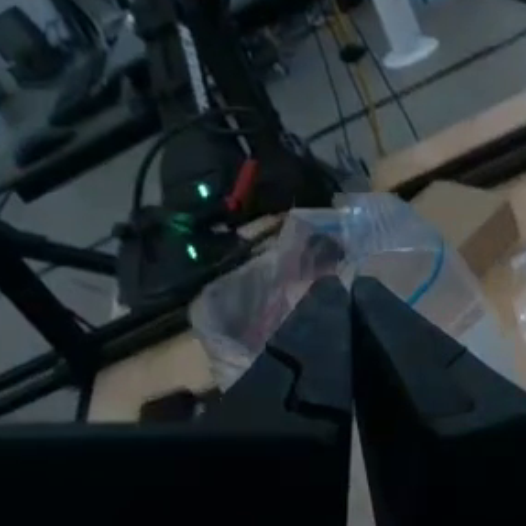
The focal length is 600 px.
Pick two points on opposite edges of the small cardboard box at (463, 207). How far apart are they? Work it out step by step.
Physical size ≈ 11.0 cm
Edge pixels: (440, 182), (505, 251)
Size in the image = √((505 - 440)² + (251 - 182)²) = 95 px
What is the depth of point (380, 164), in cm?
89.7
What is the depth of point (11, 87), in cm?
508.4
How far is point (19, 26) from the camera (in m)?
4.752
